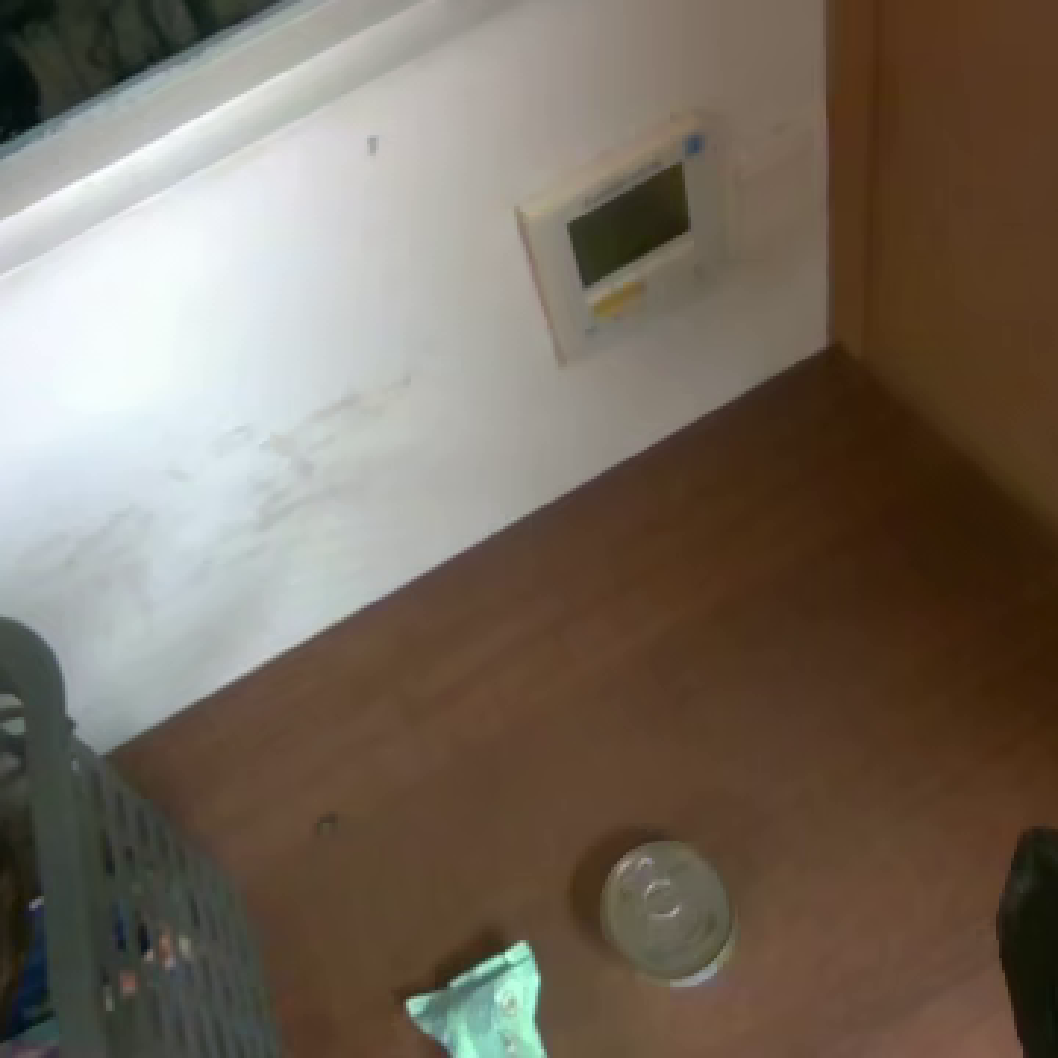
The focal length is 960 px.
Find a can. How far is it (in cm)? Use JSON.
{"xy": [668, 927], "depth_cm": 52.9}
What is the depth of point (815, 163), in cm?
62.5
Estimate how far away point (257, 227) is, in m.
0.485
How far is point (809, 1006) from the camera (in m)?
0.519
